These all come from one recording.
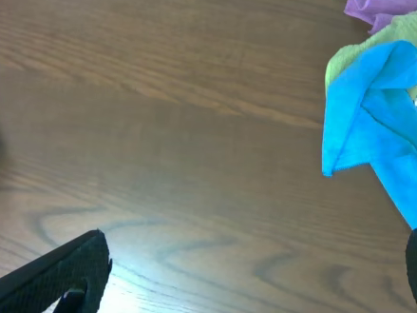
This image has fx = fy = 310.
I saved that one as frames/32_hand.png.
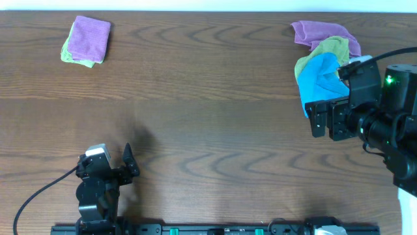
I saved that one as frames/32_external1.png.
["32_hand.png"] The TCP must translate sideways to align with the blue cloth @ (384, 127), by 0.179 m right.
